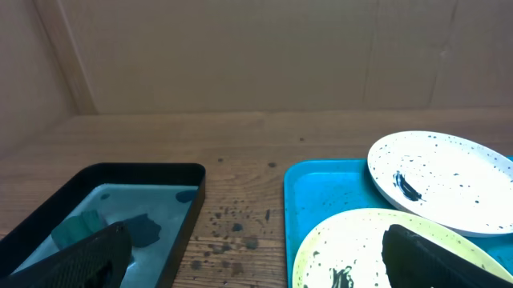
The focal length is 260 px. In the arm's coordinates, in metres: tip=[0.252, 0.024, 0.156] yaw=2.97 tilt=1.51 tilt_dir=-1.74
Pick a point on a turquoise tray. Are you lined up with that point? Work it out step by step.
Turquoise tray: at (329, 185)
Going straight down, the gripper lands: below the image
Offset right in the image ≈ 0.096 m
Offset up in the image ≈ 0.228 m
Image right, in the arm's axes = (cos(yaw), sin(yaw)) = (cos(2.97), sin(2.97)) = (-0.985, 0.171)
Image up, in the arm's axes = (-sin(yaw), cos(yaw)) = (-0.171, -0.985)
Move = offset right × image right + offset up × image up = 0.096 × (-0.985, 0.171) + 0.228 × (-0.171, -0.985) = (-0.134, -0.208) m
New position = tip + move = (0.252, 0.024) + (-0.134, -0.208) = (0.118, -0.184) m
Length of the move = √((-0.134)² + (-0.208)²) = 0.247 m
Lined up (within 0.02 m)? 0.247 ≥ 0.02, so no
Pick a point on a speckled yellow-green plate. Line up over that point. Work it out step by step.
Speckled yellow-green plate: at (341, 247)
Going straight down, the gripper lands: below the image
Offset right in the image ≈ 0.083 m
Offset up in the image ≈ 0.120 m
Image right, in the arm's axes = (cos(yaw), sin(yaw)) = (cos(2.97), sin(2.97)) = (-0.985, 0.171)
Image up, in the arm's axes = (-sin(yaw), cos(yaw)) = (-0.171, -0.985)
Move = offset right × image right + offset up × image up = 0.083 × (-0.985, 0.171) + 0.120 × (-0.171, -0.985) = (-0.102, -0.104) m
New position = tip + move = (0.252, 0.024) + (-0.102, -0.104) = (0.150, -0.080) m
Length of the move = √((-0.102)² + (-0.104)²) = 0.146 m
Lined up before the move (within 0.02 m)? 0.146 ≥ 0.02, so no
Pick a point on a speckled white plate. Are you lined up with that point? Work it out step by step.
Speckled white plate: at (457, 172)
Going straight down, the gripper lands: below the image
Offset right in the image ≈ 0.270 m
Offset up in the image ≈ 0.224 m
Image right, in the arm's axes = (cos(yaw), sin(yaw)) = (cos(2.97), sin(2.97)) = (-0.985, 0.171)
Image up, in the arm's axes = (-sin(yaw), cos(yaw)) = (-0.171, -0.985)
Move = offset right × image right + offset up × image up = 0.270 × (-0.985, 0.171) + 0.224 × (-0.171, -0.985) = (-0.304, -0.174) m
New position = tip + move = (0.252, 0.024) + (-0.304, -0.174) = (-0.052, -0.150) m
Length of the move = √((-0.304)² + (-0.174)²) = 0.350 m
Lined up (within 0.02 m)? 0.350 ≥ 0.02, so no
